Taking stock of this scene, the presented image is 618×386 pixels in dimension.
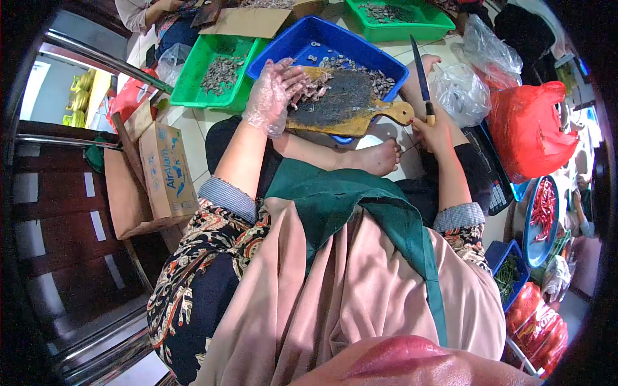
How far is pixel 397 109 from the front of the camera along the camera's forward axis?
0.411 m

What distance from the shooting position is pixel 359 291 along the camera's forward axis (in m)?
0.145

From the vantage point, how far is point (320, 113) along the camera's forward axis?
0.445 metres

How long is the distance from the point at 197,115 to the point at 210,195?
0.517 metres

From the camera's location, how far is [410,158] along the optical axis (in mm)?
542

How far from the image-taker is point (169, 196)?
1.720ft

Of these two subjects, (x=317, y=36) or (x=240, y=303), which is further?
(x=317, y=36)

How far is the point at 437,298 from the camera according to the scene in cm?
15.2

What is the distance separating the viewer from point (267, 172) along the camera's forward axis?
0.453 metres

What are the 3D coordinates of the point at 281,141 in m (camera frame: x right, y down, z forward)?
(-0.056, -0.123, 0.482)

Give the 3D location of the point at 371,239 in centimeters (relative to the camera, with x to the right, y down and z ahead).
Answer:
(7.4, 5.3, 20.6)

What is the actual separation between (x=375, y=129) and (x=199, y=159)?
2.076 ft

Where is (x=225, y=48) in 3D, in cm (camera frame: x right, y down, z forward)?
(-33.1, -60.0, 62.3)

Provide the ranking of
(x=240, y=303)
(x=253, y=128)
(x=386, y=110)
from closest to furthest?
(x=240, y=303) < (x=253, y=128) < (x=386, y=110)

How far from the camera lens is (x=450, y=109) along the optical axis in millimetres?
409

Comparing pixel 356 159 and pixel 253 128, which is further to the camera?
pixel 356 159

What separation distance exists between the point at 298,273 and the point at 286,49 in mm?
709

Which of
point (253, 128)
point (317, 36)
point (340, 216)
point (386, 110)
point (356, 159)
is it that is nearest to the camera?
point (340, 216)

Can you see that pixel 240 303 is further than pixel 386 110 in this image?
No

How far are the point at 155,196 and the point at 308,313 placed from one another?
64.8 cm

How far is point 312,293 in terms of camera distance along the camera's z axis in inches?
5.77

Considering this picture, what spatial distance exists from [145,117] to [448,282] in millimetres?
907

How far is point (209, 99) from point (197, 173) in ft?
0.968
